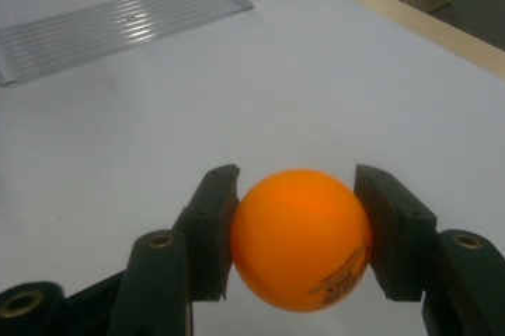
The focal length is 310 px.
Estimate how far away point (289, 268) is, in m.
0.07
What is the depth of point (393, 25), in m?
0.34
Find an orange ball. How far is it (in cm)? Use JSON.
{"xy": [300, 240], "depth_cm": 7.0}
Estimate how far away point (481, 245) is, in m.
0.06
